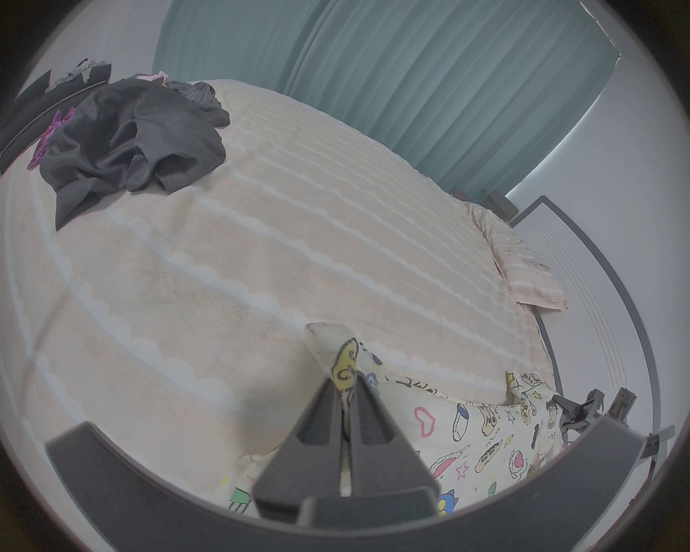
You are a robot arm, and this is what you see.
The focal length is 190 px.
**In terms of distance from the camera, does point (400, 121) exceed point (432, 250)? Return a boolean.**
True

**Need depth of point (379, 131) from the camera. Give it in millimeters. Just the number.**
1012

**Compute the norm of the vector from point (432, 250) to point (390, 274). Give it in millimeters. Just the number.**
172

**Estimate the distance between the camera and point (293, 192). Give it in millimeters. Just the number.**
254

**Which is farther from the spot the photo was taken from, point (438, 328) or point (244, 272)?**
point (438, 328)

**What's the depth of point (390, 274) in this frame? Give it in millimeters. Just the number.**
253

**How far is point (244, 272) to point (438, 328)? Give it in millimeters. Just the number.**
248

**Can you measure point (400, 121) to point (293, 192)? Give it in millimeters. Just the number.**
1175

